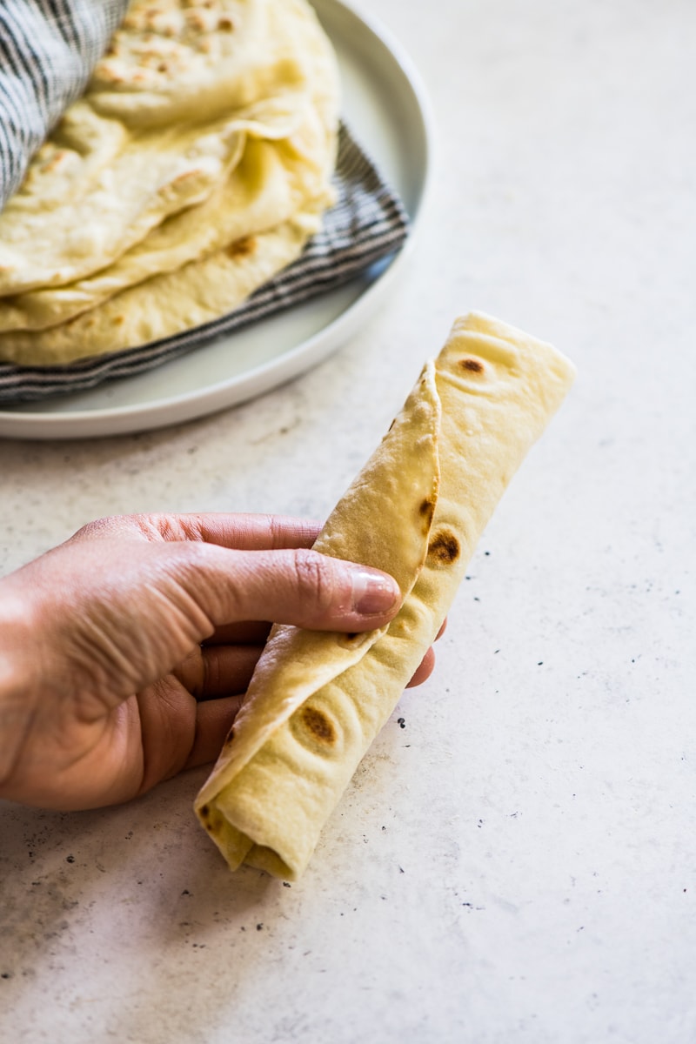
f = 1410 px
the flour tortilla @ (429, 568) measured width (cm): 4.2
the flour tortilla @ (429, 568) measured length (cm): 17.5
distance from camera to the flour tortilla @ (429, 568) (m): 0.417
